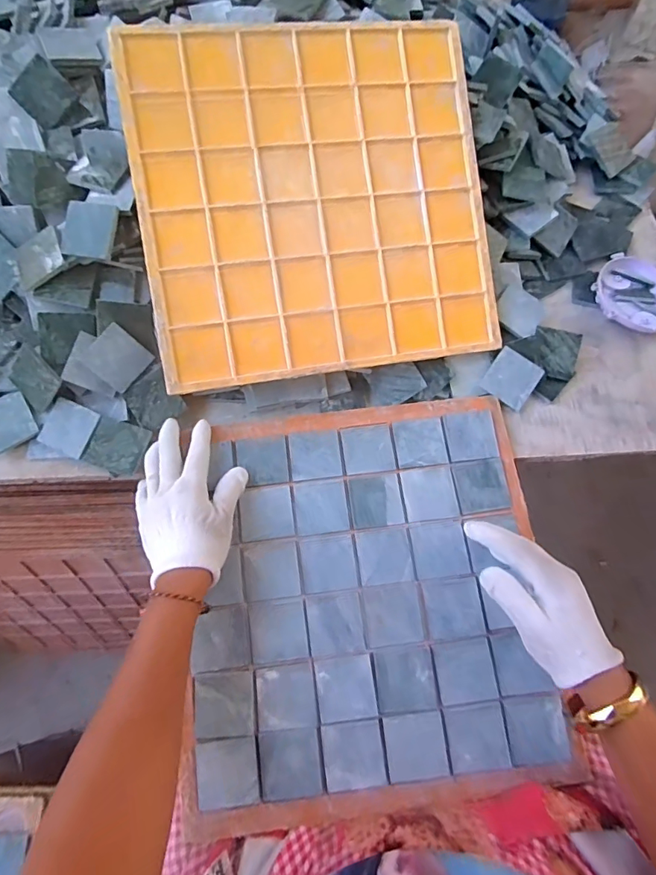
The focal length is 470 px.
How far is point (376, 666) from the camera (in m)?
0.41
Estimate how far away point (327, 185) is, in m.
0.44
